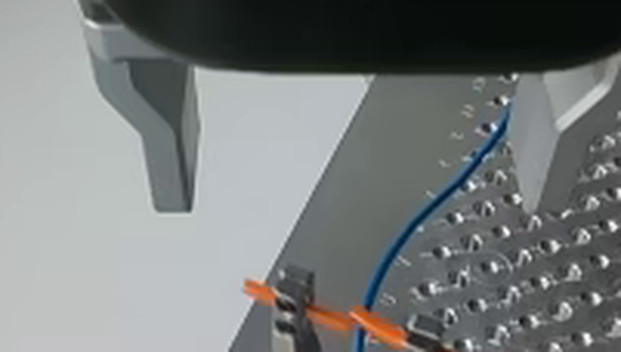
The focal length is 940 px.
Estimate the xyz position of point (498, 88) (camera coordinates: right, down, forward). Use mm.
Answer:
(92, -43, 461)

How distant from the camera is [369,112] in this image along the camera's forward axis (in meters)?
0.450

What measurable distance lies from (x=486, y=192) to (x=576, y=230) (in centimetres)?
4.0

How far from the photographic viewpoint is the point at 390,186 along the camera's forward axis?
41.7 centimetres

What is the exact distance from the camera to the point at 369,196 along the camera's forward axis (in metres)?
0.413

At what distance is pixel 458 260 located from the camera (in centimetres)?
38.7

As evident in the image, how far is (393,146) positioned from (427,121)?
2.4 centimetres

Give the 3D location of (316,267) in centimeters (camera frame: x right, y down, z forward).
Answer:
(0.3, 3.7, 38.7)

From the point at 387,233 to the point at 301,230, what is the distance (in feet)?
0.120

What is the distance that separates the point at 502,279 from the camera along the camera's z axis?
381 mm

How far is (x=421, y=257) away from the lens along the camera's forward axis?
389mm

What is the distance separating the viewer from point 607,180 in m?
0.418

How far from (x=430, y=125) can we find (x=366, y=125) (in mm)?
31

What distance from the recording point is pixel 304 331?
0.182 metres

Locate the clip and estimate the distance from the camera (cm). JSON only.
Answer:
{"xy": [344, 319], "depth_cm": 17.7}
